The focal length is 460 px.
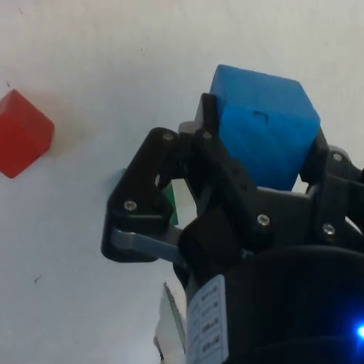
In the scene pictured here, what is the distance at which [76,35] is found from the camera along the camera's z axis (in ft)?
1.356

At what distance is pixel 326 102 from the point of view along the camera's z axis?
47.5 cm

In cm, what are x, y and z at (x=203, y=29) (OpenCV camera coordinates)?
(1.9, -13.8, 42.1)

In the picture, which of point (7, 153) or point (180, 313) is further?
point (180, 313)

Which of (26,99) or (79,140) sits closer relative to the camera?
(26,99)

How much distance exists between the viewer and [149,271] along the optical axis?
58.1 centimetres

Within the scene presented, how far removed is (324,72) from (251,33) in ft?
0.289

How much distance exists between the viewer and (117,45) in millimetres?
421

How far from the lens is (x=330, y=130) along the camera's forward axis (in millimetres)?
494

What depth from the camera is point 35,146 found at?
1.352 ft

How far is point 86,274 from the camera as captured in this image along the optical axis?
57.1 cm

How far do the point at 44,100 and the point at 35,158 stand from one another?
6.0 centimetres

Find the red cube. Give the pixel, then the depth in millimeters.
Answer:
[10,134], 403 millimeters

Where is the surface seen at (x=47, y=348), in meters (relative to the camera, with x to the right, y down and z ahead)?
(-0.182, 0.227, 0.637)

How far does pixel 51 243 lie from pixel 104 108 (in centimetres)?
18.1

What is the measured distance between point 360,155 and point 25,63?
36.2 centimetres

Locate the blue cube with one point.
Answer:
[266,136]

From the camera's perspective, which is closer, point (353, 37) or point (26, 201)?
point (353, 37)

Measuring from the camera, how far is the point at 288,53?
17.43 inches
